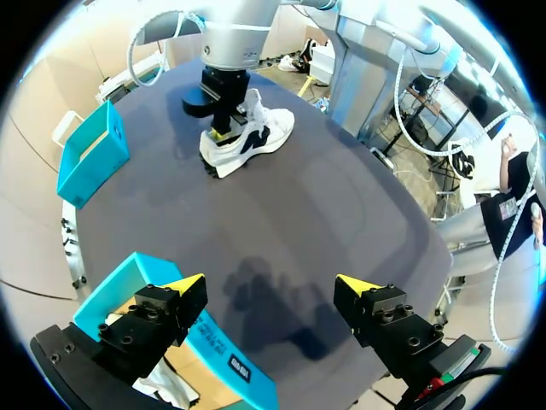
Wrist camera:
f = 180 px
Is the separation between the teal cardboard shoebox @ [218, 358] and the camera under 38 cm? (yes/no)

yes

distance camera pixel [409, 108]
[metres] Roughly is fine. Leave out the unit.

1.70

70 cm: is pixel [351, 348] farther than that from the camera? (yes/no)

no

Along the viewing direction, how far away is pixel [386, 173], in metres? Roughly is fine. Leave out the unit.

0.48

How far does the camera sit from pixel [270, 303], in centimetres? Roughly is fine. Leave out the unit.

34

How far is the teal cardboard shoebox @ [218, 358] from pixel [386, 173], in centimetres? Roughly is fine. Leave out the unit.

63

